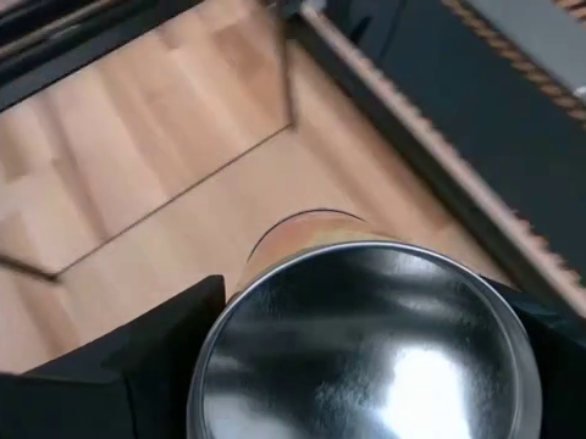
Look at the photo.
farther from viewpoint the surface at <233, 121> vs the surface at <291, 205>: the surface at <233, 121>
the surface at <404, 415> depth: 0.08 m
range to the surface at <239, 379>: 0.08 m
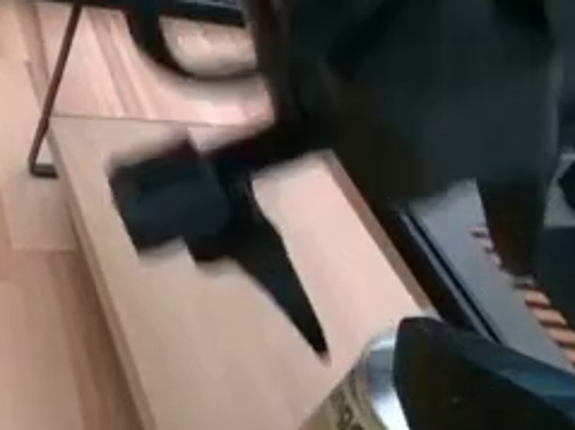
farther from viewpoint the surface at <116, 308> vs the surface at <378, 121>: the surface at <116, 308>
the surface at <20, 229> depth: 0.46 m
range to the surface at <95, 320>: 0.43 m
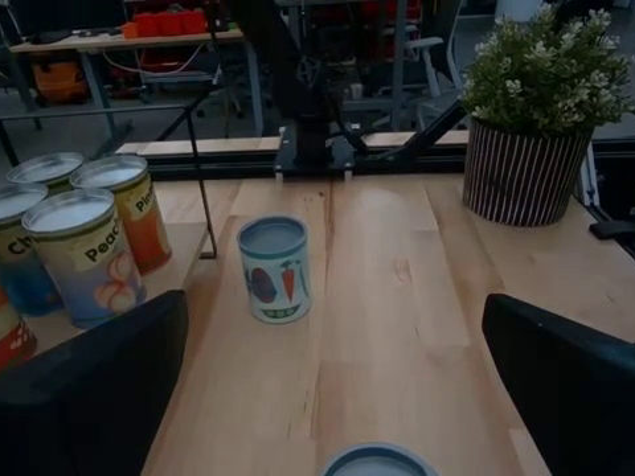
farther from viewpoint the surface at <379, 430> vs the surface at <81, 102>: the surface at <81, 102>
the surface at <106, 217> depth: 0.32 m
range to the surface at <185, 237>: 0.47 m
